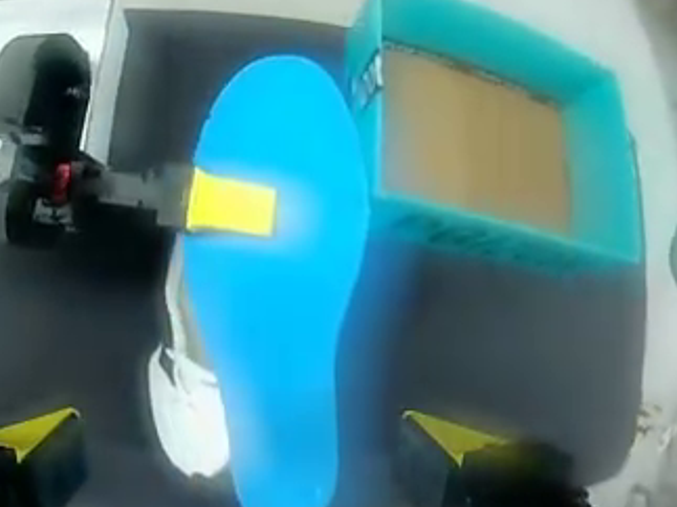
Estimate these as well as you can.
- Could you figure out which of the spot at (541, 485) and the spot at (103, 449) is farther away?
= spot at (103, 449)
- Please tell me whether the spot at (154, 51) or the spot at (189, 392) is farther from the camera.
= spot at (154, 51)
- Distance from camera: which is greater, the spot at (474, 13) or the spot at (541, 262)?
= spot at (541, 262)
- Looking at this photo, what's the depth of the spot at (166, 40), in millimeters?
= 524
